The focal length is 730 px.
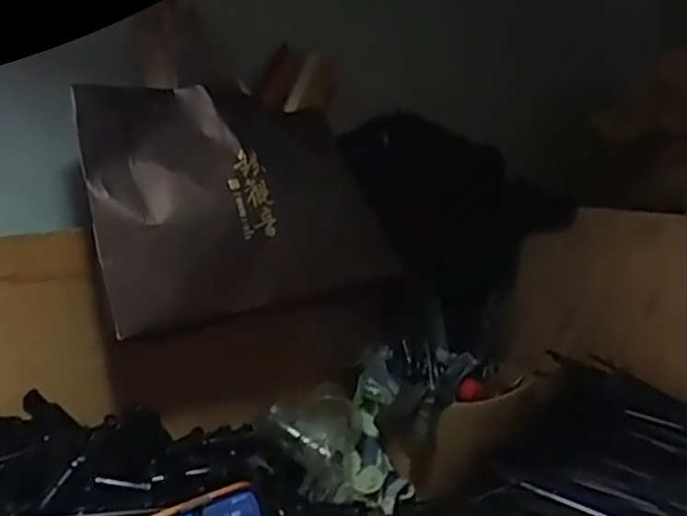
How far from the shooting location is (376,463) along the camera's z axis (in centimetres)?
80.5

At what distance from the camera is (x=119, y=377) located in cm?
72.0

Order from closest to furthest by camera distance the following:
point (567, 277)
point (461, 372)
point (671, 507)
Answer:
point (671, 507), point (461, 372), point (567, 277)

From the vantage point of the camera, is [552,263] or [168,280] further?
[552,263]

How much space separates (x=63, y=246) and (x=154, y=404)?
0.616 feet

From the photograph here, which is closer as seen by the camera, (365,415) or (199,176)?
(199,176)

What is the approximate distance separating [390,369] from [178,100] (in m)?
0.354

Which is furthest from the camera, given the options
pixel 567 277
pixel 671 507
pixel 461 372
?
pixel 567 277

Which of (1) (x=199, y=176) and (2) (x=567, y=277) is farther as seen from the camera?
(2) (x=567, y=277)

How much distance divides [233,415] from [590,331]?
422 millimetres

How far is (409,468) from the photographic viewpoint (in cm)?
76.3

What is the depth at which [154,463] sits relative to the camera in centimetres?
70.1

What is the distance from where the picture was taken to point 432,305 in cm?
83.7

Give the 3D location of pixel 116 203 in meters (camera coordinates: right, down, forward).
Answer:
(-0.190, -0.046, 0.616)

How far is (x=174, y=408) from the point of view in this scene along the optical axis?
2.475 feet

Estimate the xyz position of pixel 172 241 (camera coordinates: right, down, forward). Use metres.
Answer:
(-0.147, -0.014, 0.633)

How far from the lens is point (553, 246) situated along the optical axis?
0.888m

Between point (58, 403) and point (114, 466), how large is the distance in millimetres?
78

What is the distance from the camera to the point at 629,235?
820 mm

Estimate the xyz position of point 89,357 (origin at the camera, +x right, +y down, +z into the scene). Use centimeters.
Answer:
(-24.0, 9.4, 69.4)

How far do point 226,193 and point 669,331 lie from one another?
0.511m

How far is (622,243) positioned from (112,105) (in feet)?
1.839

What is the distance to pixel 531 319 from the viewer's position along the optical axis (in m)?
0.907
